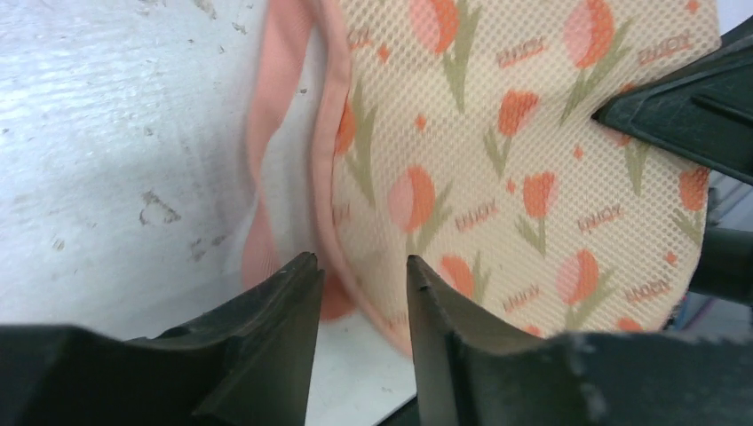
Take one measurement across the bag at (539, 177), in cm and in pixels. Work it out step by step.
Physical span ≈ 20.8 cm
Opposite edges: (253, 177), (708, 177)
Apparent span = 708 − 253 = 455 px
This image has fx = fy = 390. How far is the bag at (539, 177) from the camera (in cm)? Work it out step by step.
Depth = focal length × physical span / apparent span = 390 × 20.8 / 455 = 17.8 cm
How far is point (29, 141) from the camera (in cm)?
11.6
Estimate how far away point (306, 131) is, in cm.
16.2
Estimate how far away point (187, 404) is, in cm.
5.3
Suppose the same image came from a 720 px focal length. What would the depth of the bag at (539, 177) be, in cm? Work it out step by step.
Depth = focal length × physical span / apparent span = 720 × 20.8 / 455 = 32.9 cm
